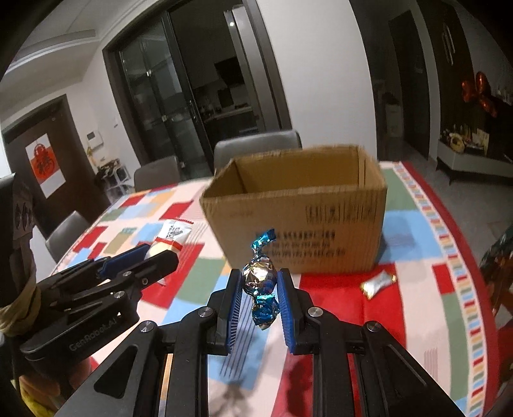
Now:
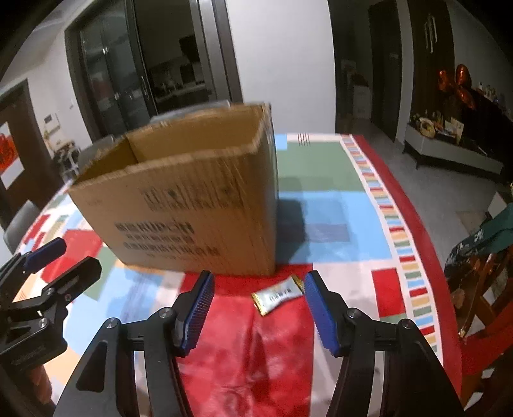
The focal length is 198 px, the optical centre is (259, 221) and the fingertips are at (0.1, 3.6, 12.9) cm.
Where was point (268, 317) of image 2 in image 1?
[374, 300]
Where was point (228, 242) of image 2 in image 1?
[354, 246]
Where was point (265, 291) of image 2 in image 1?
[368, 282]
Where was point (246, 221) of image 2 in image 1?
[372, 231]
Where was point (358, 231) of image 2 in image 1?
[419, 239]
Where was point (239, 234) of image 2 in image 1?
[365, 239]
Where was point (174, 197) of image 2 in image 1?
[333, 213]
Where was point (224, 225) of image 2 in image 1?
[358, 233]
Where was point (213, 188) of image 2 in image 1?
[362, 208]
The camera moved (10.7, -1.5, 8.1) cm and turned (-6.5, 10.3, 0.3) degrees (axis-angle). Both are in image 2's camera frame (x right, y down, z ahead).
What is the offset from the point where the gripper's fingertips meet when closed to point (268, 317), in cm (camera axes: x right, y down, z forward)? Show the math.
Same point in image 1: (374, 300)
Lens distortion: too large to triangulate
Estimated depth ≈ 18.5 cm
Right of the camera ≈ 1.0 cm
Down from the camera ≈ 9.8 cm
From the fingertips = (right, down, depth) - fingertips = (1.0, 9.8, 18.5) - (0.1, 3.6, 12.9) = (0.9, 6.2, 5.6) cm
Between the fingers? no
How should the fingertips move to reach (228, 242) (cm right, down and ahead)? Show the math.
Same point in image 1: (354, 246)
Lens distortion: too large to triangulate
Estimated depth ≈ 17.3 cm
Right of the camera = (x - centre x) · depth / focal length = (228 - 259) · 17.3 / 198 = -2.7 cm
Down from the camera = (y - centre y) · depth / focal length = (242 - 221) · 17.3 / 198 = 1.8 cm
From the fingertips = (right, down, depth) - fingertips = (-2.7, 1.8, 17.3) - (0.1, 3.6, 12.9) = (-2.8, -1.8, 4.4) cm
Between the fingers? no
